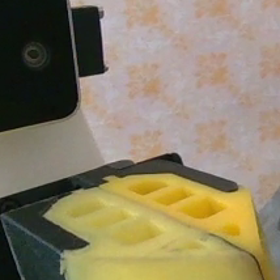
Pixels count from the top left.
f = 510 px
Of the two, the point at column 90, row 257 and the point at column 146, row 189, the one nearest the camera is the point at column 90, row 257.
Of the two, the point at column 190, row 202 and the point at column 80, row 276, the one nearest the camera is the point at column 80, row 276.
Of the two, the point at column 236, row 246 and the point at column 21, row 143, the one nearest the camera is the point at column 236, row 246.
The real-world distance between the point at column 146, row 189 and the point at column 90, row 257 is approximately 4.1 cm.
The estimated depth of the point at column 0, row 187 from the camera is 15.9 cm.
